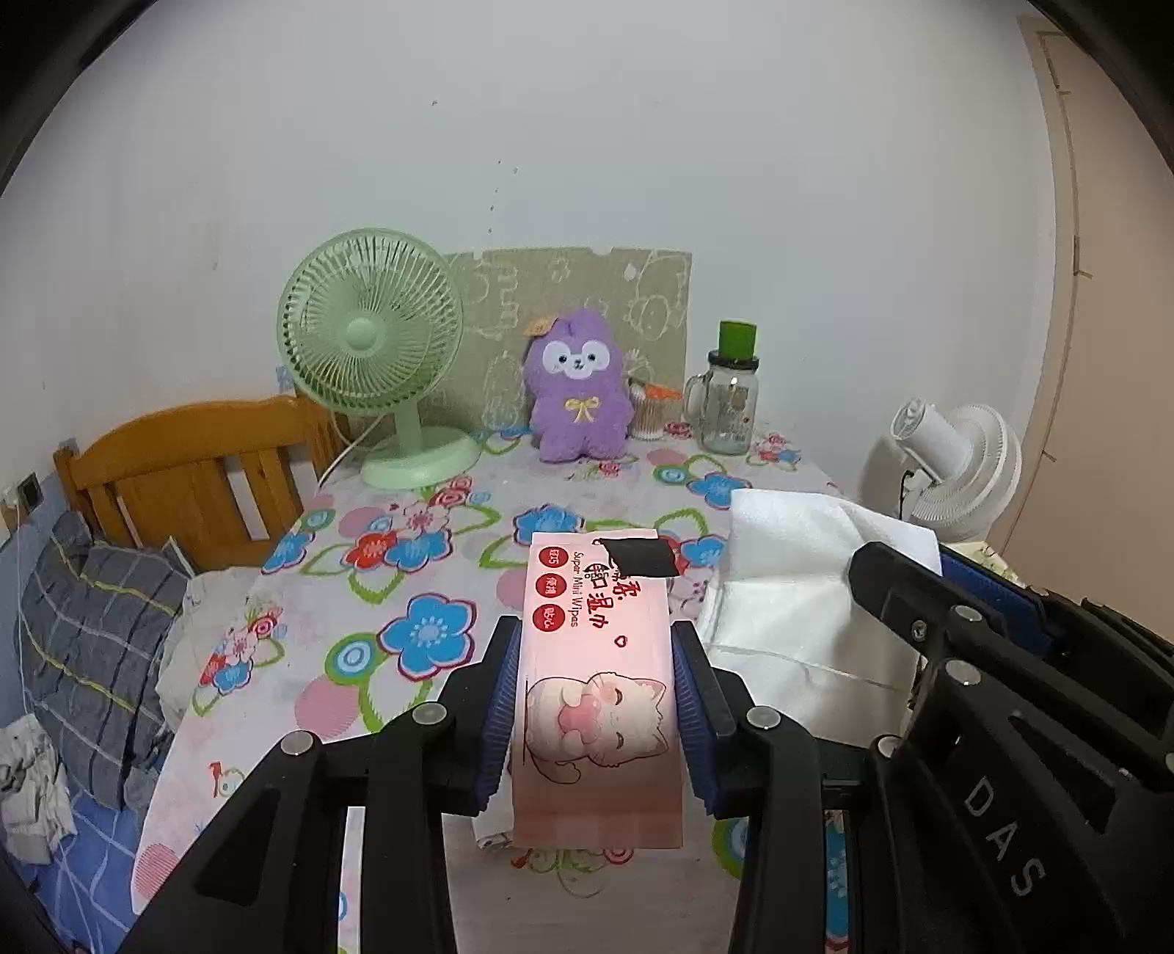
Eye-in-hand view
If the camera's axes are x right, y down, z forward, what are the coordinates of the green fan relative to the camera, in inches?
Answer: -9.0, -8.0, 15.5
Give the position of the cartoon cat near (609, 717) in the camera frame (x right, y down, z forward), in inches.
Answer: 0.2, 1.9, 4.0
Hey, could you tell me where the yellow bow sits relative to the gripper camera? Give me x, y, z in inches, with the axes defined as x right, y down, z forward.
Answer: -0.8, -5.6, 23.0
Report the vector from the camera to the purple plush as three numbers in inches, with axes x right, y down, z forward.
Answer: -0.8, -8.0, 23.2
